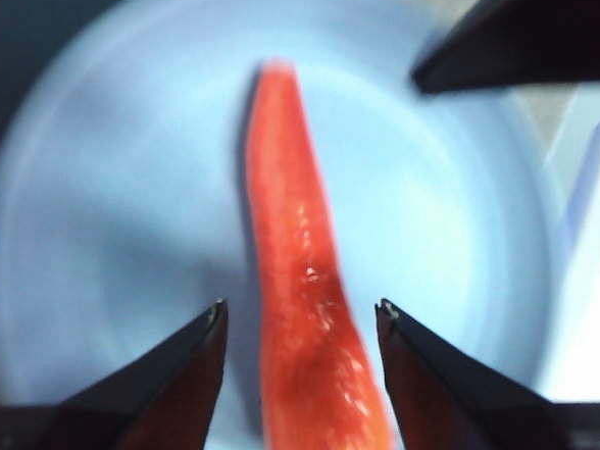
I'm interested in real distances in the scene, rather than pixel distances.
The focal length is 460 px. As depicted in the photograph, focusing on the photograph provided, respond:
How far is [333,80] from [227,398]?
0.486 ft

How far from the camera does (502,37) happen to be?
0.379 ft

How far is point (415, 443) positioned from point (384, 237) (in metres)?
0.117

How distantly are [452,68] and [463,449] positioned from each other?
0.319 feet

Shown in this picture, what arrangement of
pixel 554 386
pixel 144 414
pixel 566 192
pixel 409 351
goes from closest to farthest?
pixel 144 414
pixel 409 351
pixel 554 386
pixel 566 192

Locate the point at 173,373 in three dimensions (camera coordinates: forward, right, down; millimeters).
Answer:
(90, -24, 29)

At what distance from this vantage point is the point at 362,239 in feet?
0.688

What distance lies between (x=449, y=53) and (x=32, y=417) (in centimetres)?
12.4

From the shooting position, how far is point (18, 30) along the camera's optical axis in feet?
0.749

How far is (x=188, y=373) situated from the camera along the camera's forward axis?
9.7cm

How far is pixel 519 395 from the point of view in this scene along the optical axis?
0.264ft

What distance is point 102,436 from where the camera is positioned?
0.216 feet

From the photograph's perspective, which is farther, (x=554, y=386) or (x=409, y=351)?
(x=554, y=386)

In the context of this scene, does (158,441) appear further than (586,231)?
No

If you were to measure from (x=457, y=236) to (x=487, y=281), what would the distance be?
27 millimetres

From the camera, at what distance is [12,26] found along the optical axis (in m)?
0.229

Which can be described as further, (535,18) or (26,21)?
(26,21)

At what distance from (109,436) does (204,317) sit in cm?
5.1

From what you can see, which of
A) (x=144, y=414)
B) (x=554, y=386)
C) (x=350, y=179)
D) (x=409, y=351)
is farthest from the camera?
(x=554, y=386)

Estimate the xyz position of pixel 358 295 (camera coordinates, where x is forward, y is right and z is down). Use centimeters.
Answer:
(20.7, 2.6, 3.1)

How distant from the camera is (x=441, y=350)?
0.326ft

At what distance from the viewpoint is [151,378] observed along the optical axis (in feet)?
0.291

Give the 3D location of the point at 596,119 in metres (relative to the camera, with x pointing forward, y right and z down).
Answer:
(0.287, 0.184, -0.065)
